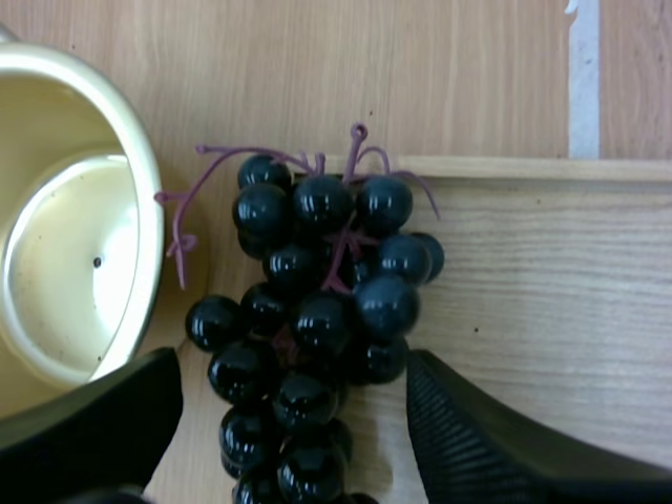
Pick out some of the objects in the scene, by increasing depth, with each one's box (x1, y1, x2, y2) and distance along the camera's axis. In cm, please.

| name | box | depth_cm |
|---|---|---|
| black grape bunch | [155, 124, 444, 504] | 12.9 |
| wooden tray | [152, 156, 672, 504] | 16.2 |
| cream colored pot | [0, 25, 164, 418] | 22.2 |

